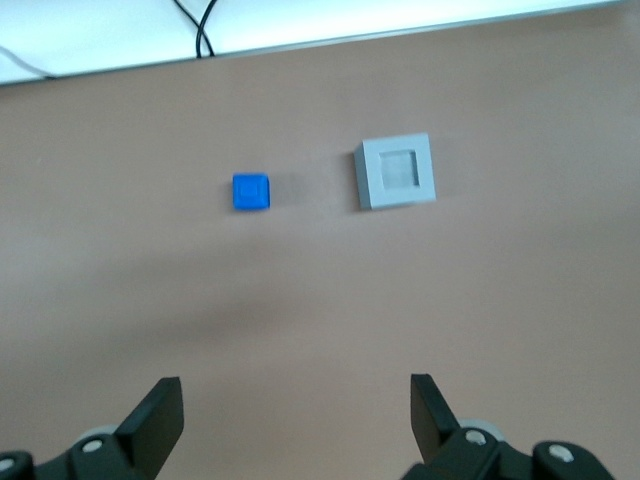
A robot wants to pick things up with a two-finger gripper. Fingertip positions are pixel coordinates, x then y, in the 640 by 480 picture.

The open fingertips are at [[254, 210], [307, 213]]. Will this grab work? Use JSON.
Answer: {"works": false, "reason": "finger_hits_object"}

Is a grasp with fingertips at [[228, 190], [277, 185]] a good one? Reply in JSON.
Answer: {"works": true}

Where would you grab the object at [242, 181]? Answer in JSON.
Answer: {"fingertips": [[229, 193], [275, 193]]}

